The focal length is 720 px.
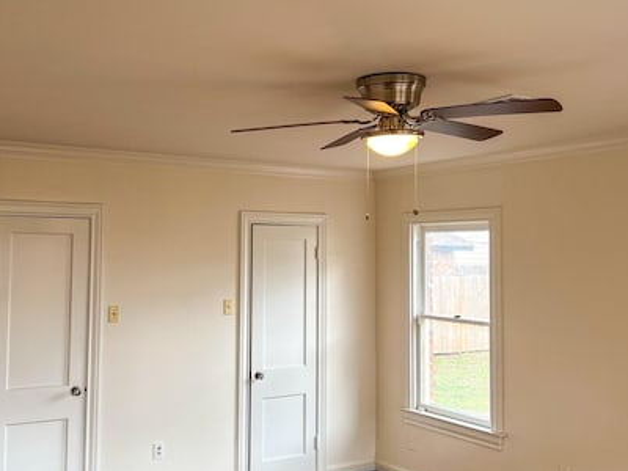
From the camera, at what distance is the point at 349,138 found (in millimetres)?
2984

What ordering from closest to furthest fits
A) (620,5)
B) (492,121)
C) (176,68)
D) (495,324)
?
(620,5), (176,68), (492,121), (495,324)

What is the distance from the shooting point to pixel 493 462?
4995mm

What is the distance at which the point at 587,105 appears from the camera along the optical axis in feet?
11.2

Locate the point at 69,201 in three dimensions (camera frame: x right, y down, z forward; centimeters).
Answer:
(-161, -22, 466)

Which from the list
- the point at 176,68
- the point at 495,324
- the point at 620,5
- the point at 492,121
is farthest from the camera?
the point at 495,324

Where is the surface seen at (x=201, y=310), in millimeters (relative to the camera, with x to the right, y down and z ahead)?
(-813, 538, 5181)

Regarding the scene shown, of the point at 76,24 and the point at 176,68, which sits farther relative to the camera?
the point at 176,68

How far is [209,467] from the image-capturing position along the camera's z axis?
5.22 m

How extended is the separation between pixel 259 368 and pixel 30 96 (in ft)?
9.63

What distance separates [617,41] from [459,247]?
309cm

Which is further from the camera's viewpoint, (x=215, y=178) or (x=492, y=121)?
(x=215, y=178)

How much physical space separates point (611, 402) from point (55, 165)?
146 inches

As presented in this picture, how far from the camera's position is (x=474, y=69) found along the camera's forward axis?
2.73 m

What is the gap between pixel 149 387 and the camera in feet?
16.2

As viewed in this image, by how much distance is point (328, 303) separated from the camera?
582cm

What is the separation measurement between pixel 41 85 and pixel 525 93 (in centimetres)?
206

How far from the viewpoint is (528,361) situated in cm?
481

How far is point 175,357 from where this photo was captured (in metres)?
5.06

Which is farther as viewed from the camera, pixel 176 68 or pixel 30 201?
pixel 30 201

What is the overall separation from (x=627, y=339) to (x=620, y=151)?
1.08 meters

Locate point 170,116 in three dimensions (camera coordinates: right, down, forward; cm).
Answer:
(-73, -60, 361)

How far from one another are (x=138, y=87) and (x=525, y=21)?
5.22 feet
